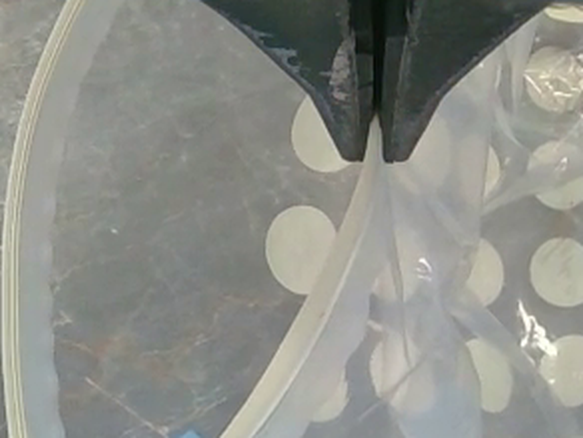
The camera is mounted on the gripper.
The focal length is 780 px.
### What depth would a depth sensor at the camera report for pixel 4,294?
30.5 centimetres

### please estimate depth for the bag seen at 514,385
31.7 centimetres

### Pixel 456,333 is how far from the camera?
31.6 centimetres

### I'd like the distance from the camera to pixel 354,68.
10.0 centimetres

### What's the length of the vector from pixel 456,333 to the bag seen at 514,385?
3.3 centimetres

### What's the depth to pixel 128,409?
30.3 centimetres

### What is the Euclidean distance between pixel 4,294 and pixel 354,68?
24.0 centimetres

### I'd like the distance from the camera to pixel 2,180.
31.0 centimetres

